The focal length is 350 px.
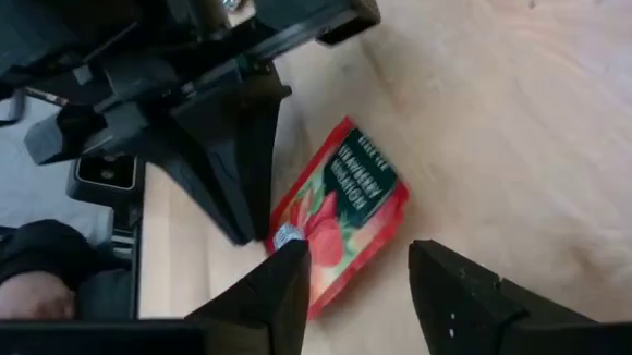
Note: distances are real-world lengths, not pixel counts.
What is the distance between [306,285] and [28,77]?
5.61 inches

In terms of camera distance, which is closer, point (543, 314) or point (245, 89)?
point (543, 314)

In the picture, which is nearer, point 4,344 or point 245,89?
point 4,344

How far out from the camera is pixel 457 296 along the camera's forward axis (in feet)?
0.240

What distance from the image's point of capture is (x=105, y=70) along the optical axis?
0.504 ft

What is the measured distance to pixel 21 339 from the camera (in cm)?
3.6

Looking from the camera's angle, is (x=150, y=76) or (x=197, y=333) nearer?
(x=197, y=333)

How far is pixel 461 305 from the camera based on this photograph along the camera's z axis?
7.2 cm

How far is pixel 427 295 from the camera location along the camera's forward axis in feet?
0.291

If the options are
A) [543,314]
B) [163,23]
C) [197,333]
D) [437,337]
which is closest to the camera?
[197,333]

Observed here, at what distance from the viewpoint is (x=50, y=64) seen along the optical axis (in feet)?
0.466

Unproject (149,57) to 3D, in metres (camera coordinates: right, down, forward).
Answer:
(-0.072, -0.052, 0.155)

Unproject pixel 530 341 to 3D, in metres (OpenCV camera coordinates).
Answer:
(0.032, 0.025, 0.051)

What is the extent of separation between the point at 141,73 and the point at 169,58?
0.014 meters

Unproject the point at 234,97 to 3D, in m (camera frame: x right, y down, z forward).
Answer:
(-0.036, -0.035, 0.157)

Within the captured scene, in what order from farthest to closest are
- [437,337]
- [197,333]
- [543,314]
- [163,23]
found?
[163,23] → [437,337] → [543,314] → [197,333]

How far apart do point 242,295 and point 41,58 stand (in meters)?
0.134

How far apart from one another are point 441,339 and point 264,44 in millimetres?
121

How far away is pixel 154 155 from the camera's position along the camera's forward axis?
0.537 ft

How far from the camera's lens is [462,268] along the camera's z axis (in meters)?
0.080

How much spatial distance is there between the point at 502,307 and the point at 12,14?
0.578ft

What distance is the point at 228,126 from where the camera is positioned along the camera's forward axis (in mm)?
160

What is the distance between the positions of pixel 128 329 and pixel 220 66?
13.5 centimetres
